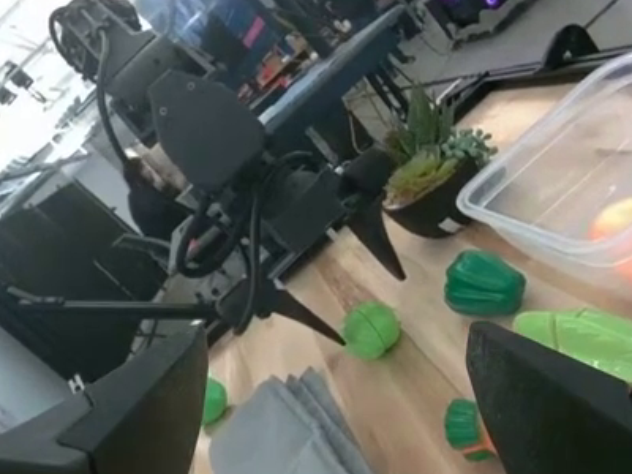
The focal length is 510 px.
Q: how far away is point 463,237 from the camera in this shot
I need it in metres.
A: 0.498 m
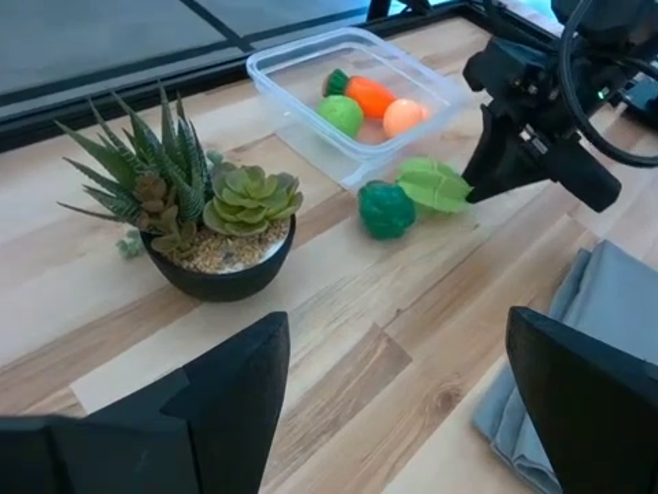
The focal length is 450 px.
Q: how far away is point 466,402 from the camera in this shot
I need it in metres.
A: 0.310 m
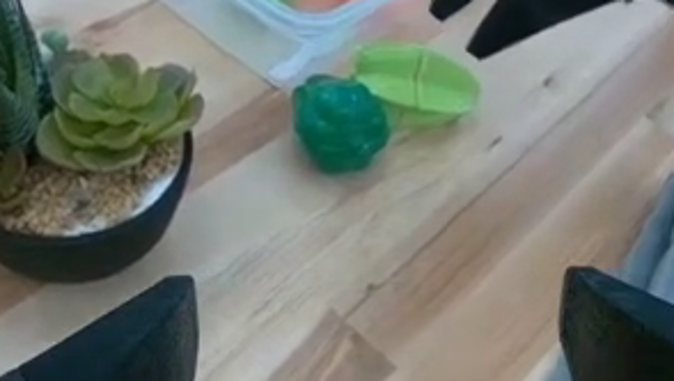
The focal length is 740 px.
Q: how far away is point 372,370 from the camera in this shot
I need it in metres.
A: 0.329 m
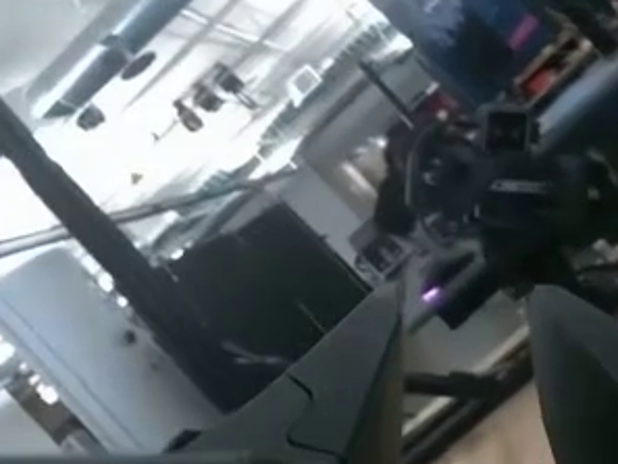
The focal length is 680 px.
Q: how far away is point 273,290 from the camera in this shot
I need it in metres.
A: 5.363 m
